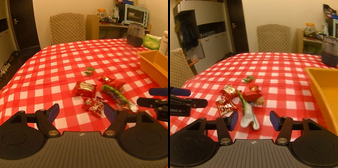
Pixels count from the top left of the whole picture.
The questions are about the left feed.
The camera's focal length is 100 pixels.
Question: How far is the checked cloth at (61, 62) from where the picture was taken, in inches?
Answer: 16.1 in

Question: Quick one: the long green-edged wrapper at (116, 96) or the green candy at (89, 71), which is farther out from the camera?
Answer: The green candy

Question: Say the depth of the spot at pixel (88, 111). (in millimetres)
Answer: 237 mm

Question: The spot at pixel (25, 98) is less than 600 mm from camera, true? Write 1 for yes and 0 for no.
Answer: 1

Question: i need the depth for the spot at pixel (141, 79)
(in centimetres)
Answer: 31.9 cm

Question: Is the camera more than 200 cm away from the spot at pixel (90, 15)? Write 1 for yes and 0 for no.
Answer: 0

